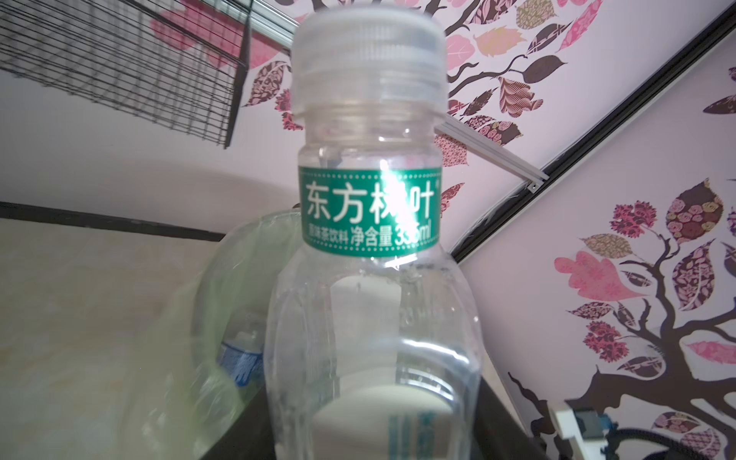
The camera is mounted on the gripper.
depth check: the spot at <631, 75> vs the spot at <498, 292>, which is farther The spot at <498, 292>, by depth.
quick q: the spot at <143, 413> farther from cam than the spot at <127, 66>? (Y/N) N
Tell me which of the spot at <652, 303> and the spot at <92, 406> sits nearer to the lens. The spot at <92, 406> is nearer.
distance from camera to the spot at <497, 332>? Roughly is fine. Approximately 84 cm.
